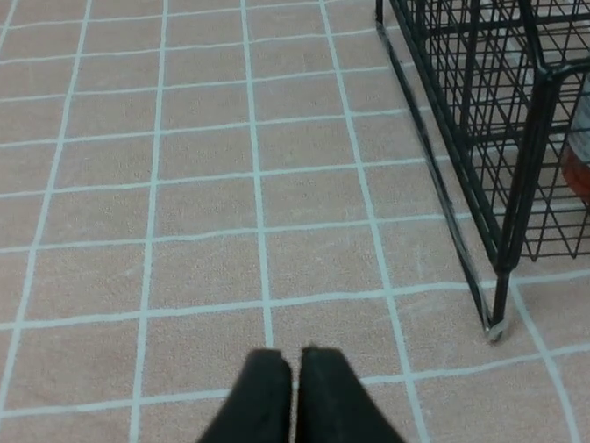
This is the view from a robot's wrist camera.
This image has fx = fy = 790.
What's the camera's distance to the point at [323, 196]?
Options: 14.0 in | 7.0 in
14.0 in
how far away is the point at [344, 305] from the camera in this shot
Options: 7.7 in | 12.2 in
12.2 in
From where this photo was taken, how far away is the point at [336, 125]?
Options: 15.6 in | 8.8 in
15.6 in
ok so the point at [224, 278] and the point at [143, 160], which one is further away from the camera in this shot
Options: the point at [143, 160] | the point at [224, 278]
the point at [143, 160]
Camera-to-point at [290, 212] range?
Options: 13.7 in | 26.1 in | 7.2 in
13.7 in
